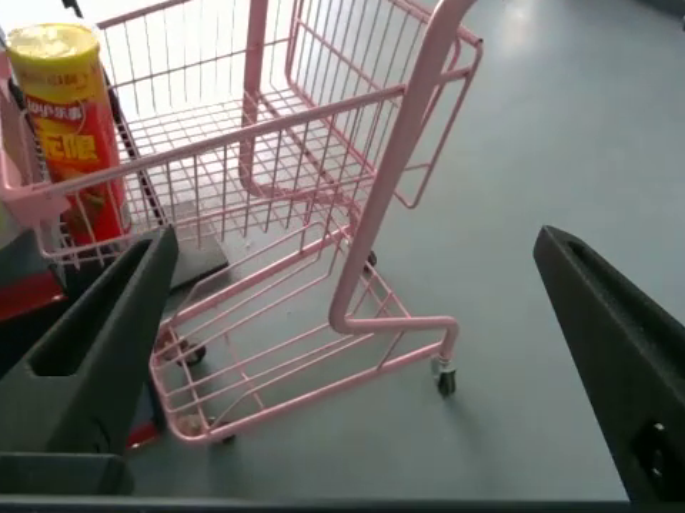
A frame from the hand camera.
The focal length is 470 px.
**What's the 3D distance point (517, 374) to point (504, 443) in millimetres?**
Just about 170 mm.

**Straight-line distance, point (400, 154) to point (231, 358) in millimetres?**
Roughly 732 mm.

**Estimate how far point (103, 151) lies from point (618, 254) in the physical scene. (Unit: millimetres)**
Straight line: 1353 mm.

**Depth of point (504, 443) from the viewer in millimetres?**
It's 990 mm away.

